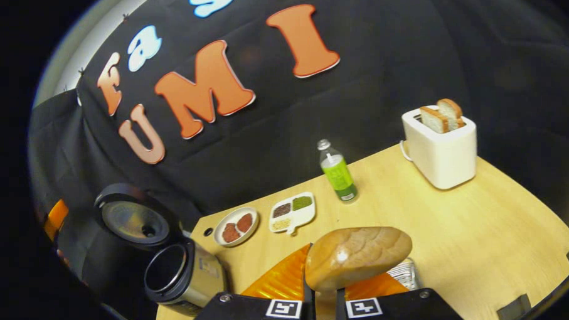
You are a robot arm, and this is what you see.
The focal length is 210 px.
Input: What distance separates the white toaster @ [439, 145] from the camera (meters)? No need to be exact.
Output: 0.31 m
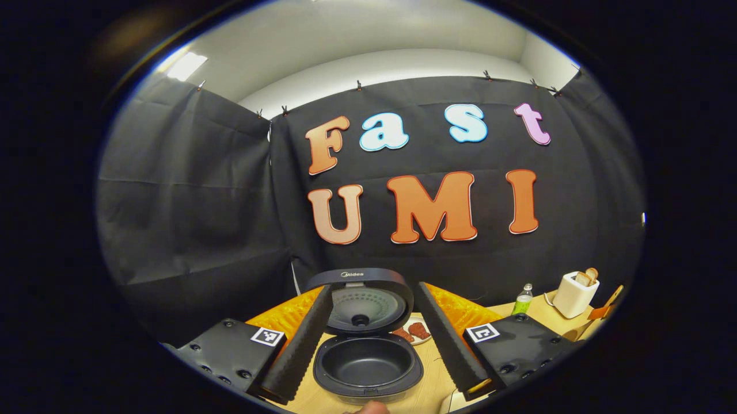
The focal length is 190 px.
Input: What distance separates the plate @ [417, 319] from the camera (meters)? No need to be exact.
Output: 0.57 m
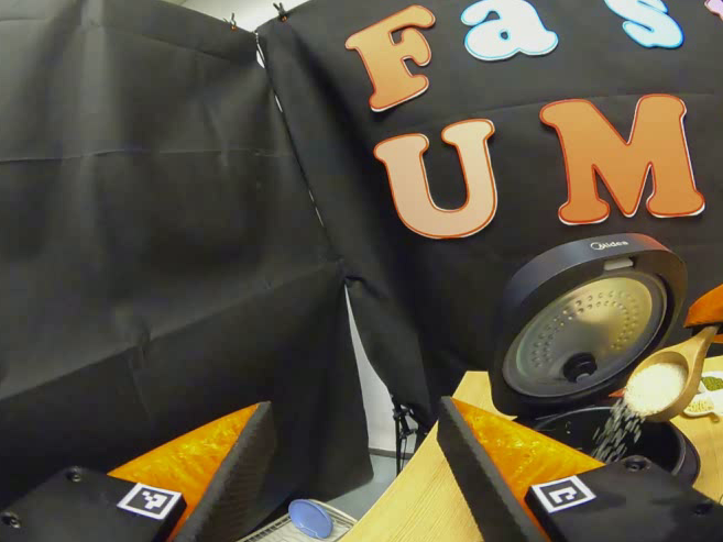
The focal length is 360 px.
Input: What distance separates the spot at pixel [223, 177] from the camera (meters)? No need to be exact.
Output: 0.74 m
